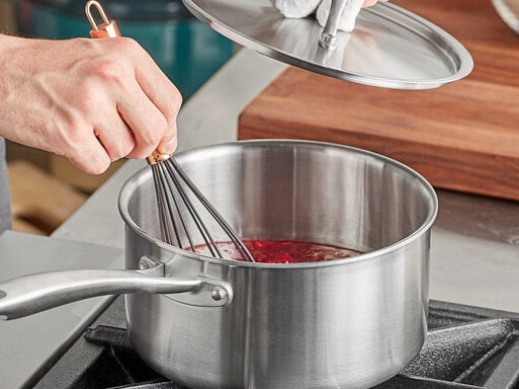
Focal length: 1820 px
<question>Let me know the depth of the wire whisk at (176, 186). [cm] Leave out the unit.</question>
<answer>115.1</answer>
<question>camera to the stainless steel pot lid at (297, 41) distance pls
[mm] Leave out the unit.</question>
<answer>1174</answer>
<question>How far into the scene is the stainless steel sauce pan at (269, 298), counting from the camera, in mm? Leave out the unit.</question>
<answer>1053</answer>
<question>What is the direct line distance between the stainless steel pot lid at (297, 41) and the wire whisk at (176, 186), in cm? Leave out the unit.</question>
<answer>12.4</answer>
